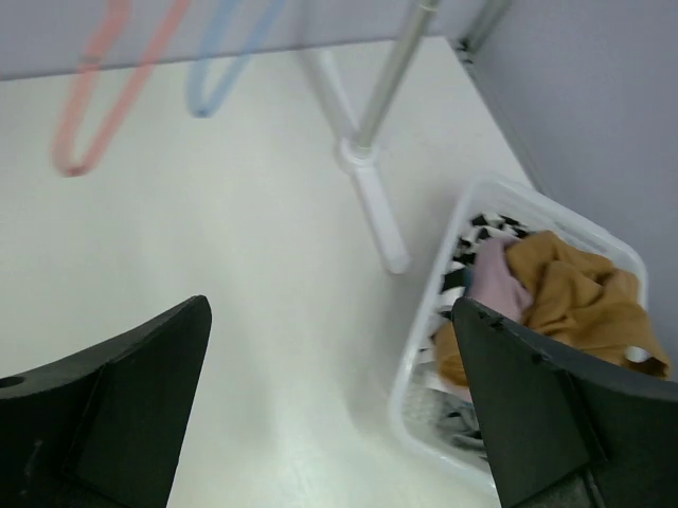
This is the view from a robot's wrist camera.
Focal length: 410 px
The hand is nearer to either the pink cloth at (495, 288) or the white basket at (415, 407), and that one is the pink cloth.
